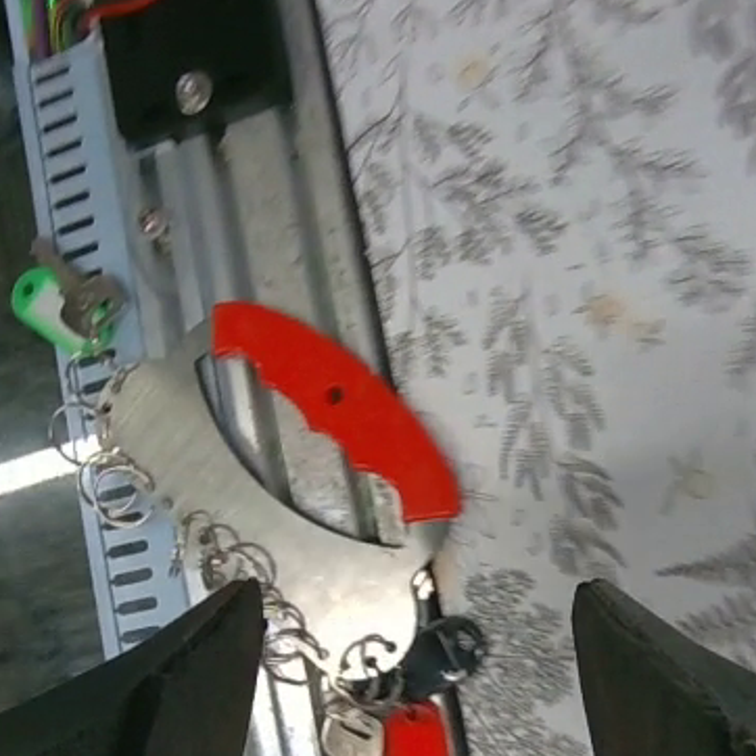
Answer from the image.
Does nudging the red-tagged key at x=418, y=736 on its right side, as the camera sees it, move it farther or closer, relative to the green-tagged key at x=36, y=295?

Closer.

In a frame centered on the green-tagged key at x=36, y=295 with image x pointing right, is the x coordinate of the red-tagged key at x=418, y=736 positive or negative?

Positive.

